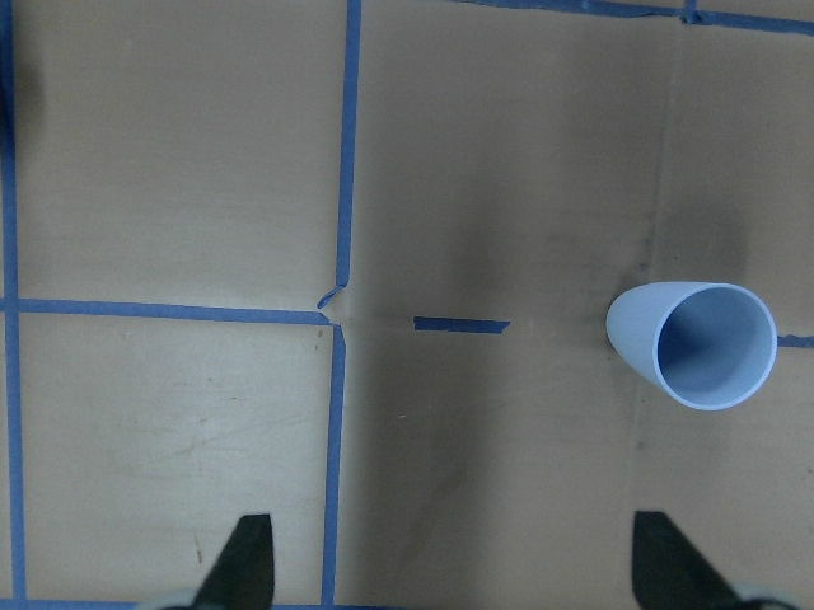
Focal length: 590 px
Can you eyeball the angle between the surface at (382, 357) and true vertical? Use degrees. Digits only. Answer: 90
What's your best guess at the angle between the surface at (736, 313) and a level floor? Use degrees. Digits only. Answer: 80
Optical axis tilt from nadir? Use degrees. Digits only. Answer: 8
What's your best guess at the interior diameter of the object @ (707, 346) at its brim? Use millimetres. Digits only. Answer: 75
